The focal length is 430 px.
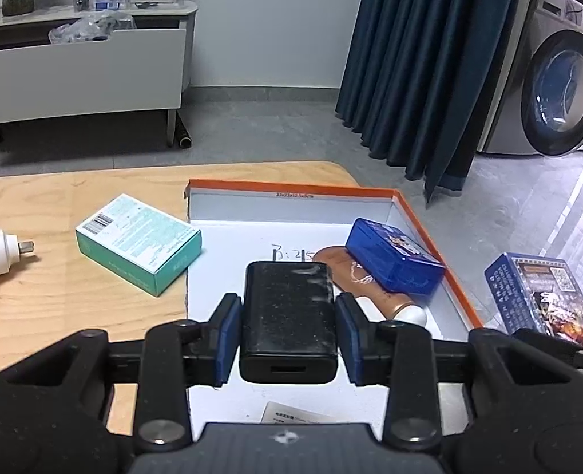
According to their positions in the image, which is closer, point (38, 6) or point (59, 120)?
point (38, 6)

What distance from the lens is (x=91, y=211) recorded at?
35.8 cm

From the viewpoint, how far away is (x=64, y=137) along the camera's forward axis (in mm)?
1074

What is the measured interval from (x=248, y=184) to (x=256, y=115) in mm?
1073

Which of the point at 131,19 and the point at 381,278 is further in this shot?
the point at 131,19

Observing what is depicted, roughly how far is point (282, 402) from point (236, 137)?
1065 millimetres

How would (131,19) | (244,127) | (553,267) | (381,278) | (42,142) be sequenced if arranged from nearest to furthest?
1. (553,267)
2. (381,278)
3. (131,19)
4. (42,142)
5. (244,127)

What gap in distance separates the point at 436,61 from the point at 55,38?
961mm

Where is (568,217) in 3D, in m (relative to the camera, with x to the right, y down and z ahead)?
(1.068, -0.063, 1.396)

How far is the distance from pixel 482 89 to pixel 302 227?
2.710ft

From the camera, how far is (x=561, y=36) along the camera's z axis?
41.47 inches

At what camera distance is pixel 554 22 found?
115.5 centimetres

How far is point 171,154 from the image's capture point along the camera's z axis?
3.574 ft

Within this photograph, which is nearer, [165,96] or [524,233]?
[165,96]

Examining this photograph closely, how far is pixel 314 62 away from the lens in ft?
4.672

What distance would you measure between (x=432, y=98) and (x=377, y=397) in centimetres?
97.2

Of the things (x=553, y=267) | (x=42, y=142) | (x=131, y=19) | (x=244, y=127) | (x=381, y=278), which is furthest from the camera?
(x=244, y=127)

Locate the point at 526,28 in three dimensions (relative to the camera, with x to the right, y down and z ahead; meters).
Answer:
(0.783, -0.680, 1.134)

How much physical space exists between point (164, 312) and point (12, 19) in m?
0.937

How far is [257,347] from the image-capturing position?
0.425 feet

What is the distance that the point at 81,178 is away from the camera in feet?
1.291

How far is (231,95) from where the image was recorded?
4.603 ft

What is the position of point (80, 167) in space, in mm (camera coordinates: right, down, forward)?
(-537, -171, 980)
